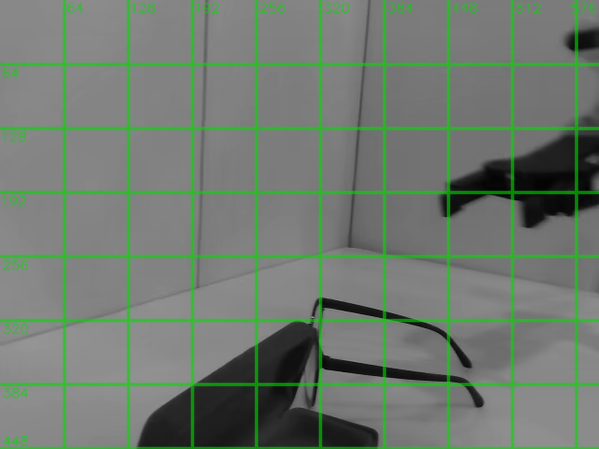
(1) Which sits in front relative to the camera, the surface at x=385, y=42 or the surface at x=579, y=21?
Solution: surface at x=579, y=21
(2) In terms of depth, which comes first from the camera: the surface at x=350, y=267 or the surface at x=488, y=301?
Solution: surface at x=488, y=301
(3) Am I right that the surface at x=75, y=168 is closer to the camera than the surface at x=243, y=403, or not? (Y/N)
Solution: N
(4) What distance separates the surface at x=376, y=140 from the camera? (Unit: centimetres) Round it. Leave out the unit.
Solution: 96
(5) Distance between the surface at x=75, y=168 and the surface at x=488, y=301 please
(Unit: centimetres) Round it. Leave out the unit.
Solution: 52
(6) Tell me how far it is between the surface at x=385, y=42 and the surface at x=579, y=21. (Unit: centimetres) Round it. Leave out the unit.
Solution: 28
